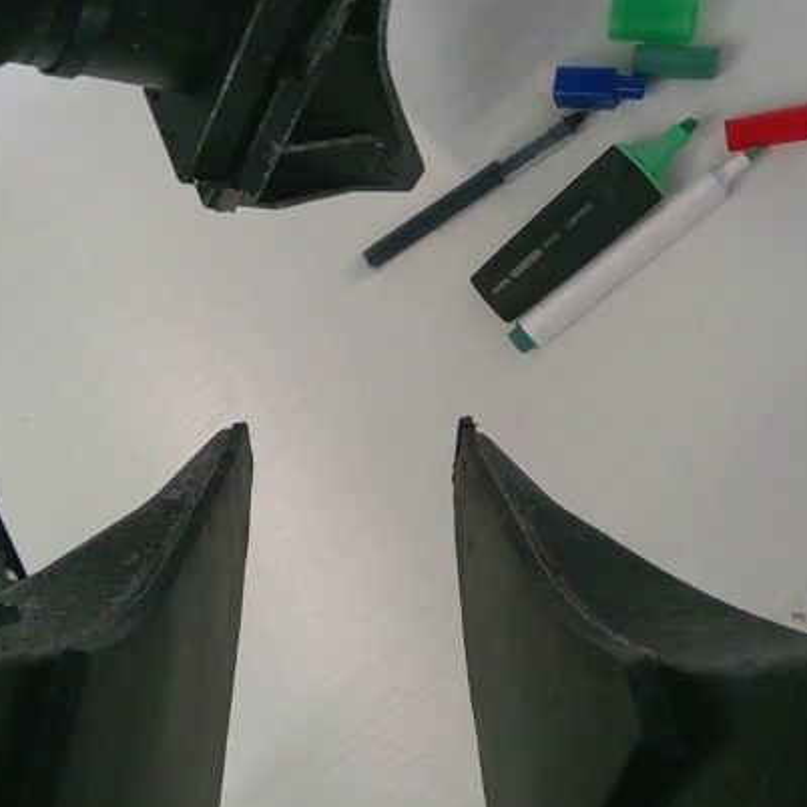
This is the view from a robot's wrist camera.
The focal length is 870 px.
Query: Before I do anything, I need to know how wide the thick black-barrelled marker at [607, 199] is. (in centimetres) Use a full sentence.
Result: The thick black-barrelled marker at [607, 199] has a width of 2.6 centimeters.
Query: What is the longest dimension of the thick black-barrelled marker at [607, 199], in centimetres? Use a full sentence.
Result: At full length, the thick black-barrelled marker at [607, 199] measures close to 9.9 centimeters.
Query: From where this photo was taken, how far away is the thick black-barrelled marker at [607, 199], in centimetres? Use a full sentence.
Result: The camera is separated from the thick black-barrelled marker at [607, 199] by 31.4 centimeters.
Query: What is the true 3D distance from the thick black-barrelled marker at [607, 199] to the green cap at [653, 7], in centimetres? Use a full sentence.
Result: The segment joining the thick black-barrelled marker at [607, 199] and the green cap at [653, 7] has a length of 7.6 centimeters.
Query: Tell me the distance between the camera and the green cap at [653, 7]. (in centimetres) Use a full sentence.
Result: The range from the camera to the green cap at [653, 7] is 32.0 centimeters.
